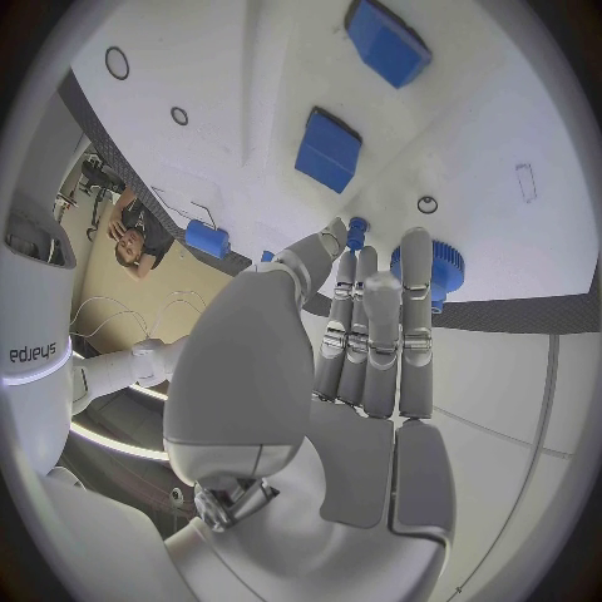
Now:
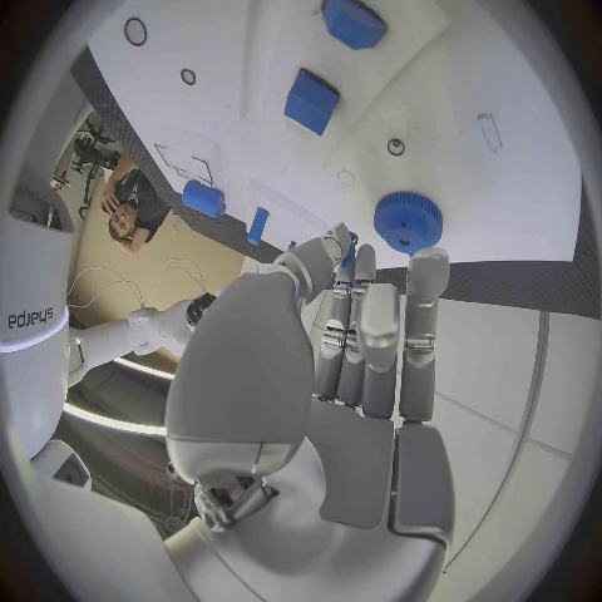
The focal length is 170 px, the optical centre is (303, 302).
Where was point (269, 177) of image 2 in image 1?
[275, 222]
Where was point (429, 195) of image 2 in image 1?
[453, 243]
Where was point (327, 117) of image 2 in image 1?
[346, 170]
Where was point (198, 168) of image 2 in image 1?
[199, 212]
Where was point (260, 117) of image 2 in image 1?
[264, 161]
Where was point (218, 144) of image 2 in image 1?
[220, 187]
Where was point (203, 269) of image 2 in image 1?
[210, 295]
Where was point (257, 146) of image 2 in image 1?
[262, 191]
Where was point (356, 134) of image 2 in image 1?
[376, 182]
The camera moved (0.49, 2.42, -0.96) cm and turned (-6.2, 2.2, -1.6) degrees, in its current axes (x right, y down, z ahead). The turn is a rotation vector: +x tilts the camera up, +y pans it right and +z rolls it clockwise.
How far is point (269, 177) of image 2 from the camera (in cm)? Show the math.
Same point in image 1: (275, 222)
Lens distortion: too large to triangulate
Depth ≈ 15.3 cm
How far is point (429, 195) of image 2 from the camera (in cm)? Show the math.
Same point in image 1: (453, 243)
Lens distortion: too large to triangulate
Depth ≈ 9.4 cm
